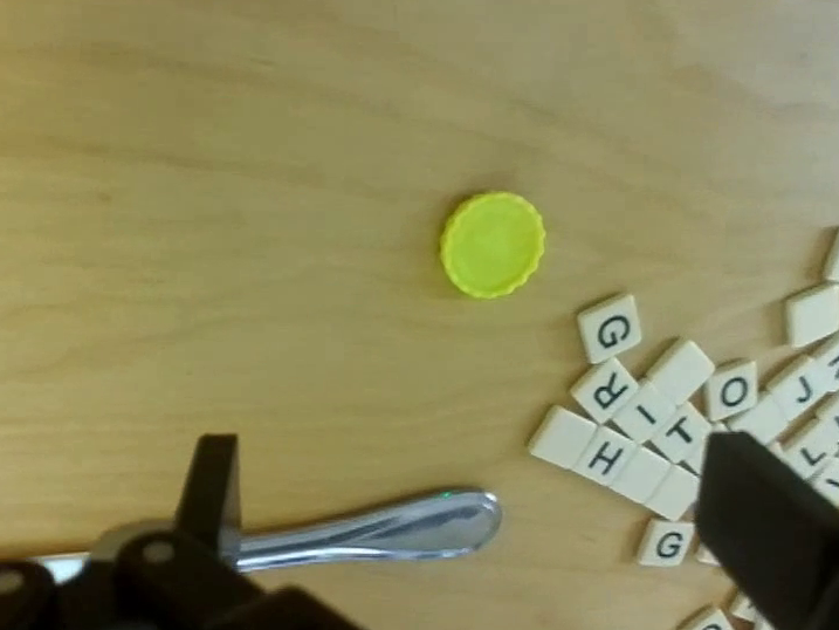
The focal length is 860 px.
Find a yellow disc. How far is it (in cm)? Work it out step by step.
Position in the image: (496, 232)
Endpoints: (492, 192), (492, 298)
Apparent size = 298 - 192 = 106 px
Actual size ≈ 3.1 cm
Depth = focal length · actual size / apparent size = 860 · 3.1 / 106 = 25.2 cm
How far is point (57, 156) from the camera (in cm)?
21.3
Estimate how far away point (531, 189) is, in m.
0.251
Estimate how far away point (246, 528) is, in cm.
27.2
